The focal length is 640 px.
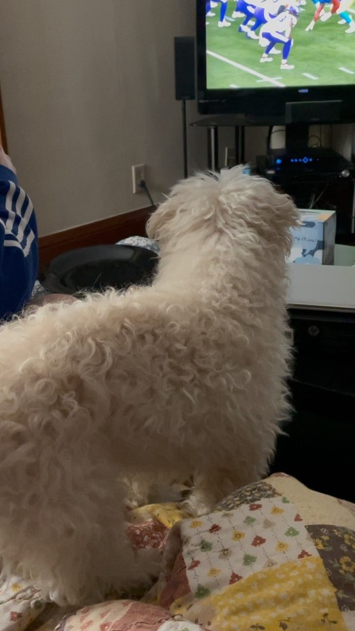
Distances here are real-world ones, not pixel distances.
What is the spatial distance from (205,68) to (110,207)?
2.57 feet

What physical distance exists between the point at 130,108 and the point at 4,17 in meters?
0.77

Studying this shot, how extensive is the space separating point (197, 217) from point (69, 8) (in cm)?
188

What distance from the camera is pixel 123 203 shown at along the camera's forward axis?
10.2 ft

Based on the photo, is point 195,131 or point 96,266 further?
point 195,131

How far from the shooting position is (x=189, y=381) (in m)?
0.96

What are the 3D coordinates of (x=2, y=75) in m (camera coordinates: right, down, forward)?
(-0.68, -0.93, 2.45)

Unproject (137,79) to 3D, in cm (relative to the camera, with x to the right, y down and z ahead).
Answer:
(-19, -112, 300)

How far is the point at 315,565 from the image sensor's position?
2.53 feet

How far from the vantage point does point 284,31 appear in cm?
289

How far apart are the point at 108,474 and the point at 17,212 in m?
0.46

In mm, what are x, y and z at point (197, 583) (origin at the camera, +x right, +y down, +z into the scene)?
(25, 326, 793)

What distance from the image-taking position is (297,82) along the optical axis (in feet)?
9.81

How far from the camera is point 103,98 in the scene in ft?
9.45

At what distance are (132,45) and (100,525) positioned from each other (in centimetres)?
256

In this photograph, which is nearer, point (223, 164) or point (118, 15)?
point (118, 15)

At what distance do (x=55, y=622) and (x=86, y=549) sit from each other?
0.36 feet

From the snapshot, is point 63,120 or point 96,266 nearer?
point 96,266

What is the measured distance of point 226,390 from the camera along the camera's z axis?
1.01 metres

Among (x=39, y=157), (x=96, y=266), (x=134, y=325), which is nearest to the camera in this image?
(x=134, y=325)

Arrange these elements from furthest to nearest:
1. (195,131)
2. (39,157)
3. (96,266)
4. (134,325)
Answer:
1. (195,131)
2. (39,157)
3. (96,266)
4. (134,325)

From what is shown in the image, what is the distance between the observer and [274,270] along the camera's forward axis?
1.17 meters

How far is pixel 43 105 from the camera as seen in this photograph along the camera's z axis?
2638mm
